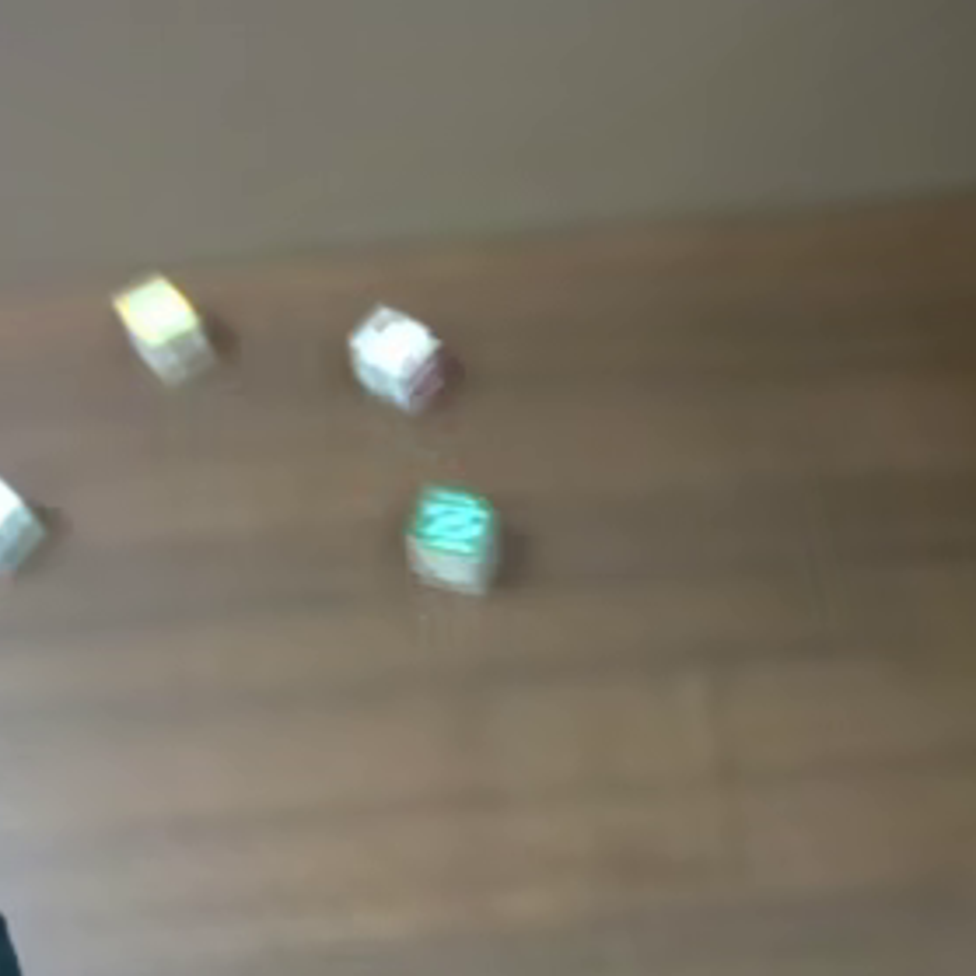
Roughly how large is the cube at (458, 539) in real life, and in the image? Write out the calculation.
Actual span: about 4.2 cm
Opposite edges: (407, 530), (500, 548)
Apparent span = sqrt((500 - 407)^2 + (548 - 530)^2) = 95 px
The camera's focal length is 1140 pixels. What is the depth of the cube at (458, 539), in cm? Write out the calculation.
Distance from the camera = focal length * actual span / apparent span = 1140 * 4.2 / 95 = 50.4 cm
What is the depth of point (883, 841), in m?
0.459
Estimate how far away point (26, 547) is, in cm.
53.3
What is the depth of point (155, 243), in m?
0.619
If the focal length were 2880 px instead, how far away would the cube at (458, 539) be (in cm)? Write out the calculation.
Distance from the camera = focal length * actual span / apparent span = 2880 * 4.2 / 95 = 127.3 cm
